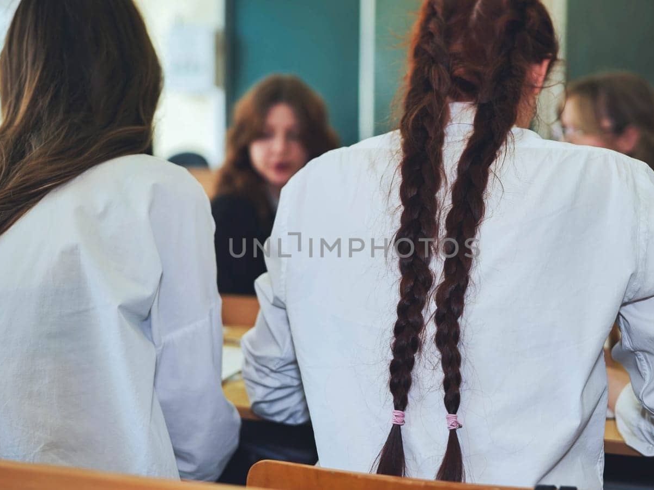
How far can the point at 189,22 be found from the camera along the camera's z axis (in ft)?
17.7

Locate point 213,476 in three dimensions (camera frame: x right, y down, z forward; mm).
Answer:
(-185, 377, 1193)

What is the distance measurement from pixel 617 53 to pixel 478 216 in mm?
3954

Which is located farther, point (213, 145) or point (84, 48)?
point (213, 145)

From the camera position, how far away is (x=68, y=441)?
1.00 m

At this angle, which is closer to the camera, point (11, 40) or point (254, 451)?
point (11, 40)

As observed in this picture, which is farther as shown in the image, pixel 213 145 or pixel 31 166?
pixel 213 145

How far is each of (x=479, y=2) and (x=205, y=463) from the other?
803mm

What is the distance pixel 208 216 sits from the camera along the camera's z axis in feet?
3.70

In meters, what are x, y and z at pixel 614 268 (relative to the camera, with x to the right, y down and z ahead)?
(0.35, 0.03, 0.88)

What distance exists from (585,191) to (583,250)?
7cm

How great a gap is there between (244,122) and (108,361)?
1617mm

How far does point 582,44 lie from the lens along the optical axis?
442 cm

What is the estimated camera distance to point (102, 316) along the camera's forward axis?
38.9 inches

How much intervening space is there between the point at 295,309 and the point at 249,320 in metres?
0.93

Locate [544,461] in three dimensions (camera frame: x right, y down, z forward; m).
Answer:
(0.27, 0.26, 0.88)

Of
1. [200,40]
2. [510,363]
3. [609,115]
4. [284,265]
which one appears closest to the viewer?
[510,363]

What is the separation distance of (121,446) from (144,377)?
0.10 m

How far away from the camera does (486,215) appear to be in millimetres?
910

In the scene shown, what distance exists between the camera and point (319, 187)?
1025mm

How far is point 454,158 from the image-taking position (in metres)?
0.95

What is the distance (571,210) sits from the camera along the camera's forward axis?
35.1 inches

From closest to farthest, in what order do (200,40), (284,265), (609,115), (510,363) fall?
(510,363) < (284,265) < (609,115) < (200,40)
